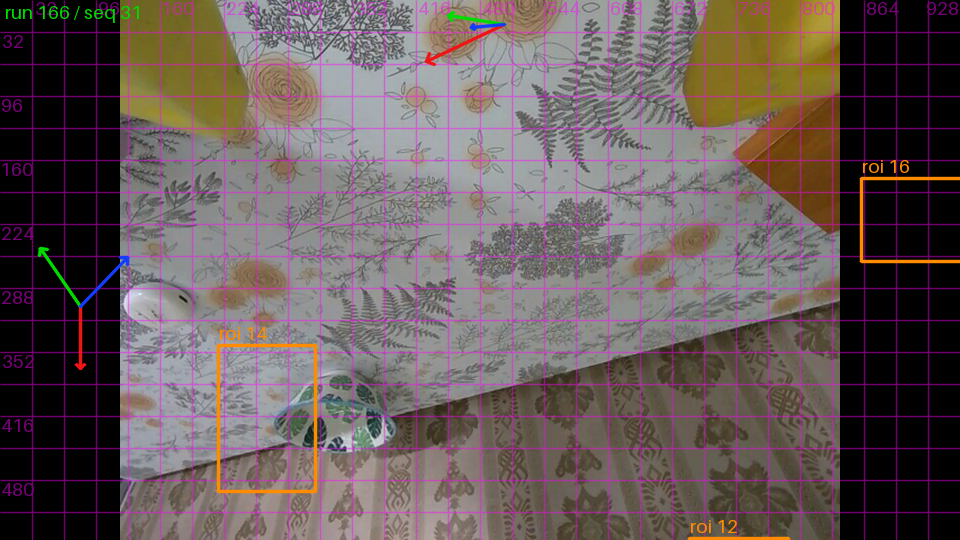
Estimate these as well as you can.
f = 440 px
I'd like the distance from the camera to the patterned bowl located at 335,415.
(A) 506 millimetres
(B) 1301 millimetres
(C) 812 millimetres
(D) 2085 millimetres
A
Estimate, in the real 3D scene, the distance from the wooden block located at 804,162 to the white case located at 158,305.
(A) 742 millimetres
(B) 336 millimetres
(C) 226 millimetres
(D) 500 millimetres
D
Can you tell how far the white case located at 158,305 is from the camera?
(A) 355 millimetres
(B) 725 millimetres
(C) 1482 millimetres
A
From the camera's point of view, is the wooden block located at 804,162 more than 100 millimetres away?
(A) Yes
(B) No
A
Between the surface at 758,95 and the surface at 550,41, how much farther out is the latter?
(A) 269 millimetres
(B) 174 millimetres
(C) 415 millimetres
B
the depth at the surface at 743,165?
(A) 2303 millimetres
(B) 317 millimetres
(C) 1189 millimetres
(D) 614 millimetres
B
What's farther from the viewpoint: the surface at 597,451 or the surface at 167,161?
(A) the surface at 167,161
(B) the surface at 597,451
B
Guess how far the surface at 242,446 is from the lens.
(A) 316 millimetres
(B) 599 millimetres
B
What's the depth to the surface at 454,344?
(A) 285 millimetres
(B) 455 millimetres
B
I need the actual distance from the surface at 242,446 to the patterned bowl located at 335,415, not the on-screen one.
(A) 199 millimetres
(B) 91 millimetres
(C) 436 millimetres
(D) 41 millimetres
A
